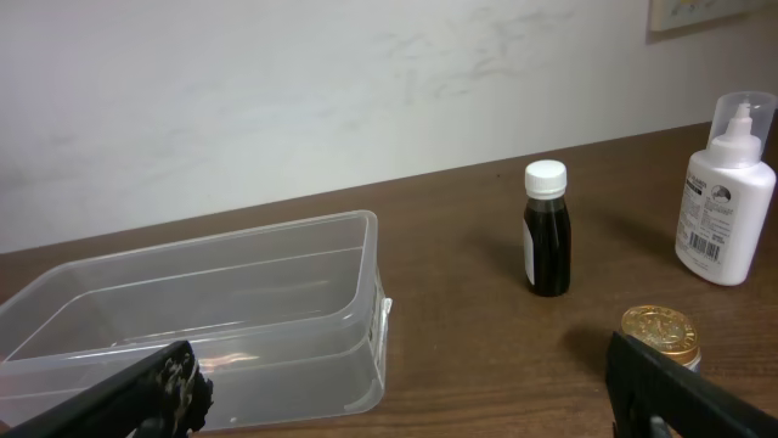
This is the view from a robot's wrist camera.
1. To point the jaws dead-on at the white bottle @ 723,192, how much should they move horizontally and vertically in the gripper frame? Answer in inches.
right: 9.4; down: 1.1
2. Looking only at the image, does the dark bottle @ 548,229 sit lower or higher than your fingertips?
higher
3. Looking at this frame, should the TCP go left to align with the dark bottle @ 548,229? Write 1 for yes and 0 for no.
0
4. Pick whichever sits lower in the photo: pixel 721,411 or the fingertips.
pixel 721,411
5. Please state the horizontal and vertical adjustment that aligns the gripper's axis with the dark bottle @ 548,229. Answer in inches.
right: 5.0; down: 2.6
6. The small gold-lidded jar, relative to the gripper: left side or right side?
right
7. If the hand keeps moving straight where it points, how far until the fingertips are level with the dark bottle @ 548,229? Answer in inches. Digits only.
8.1
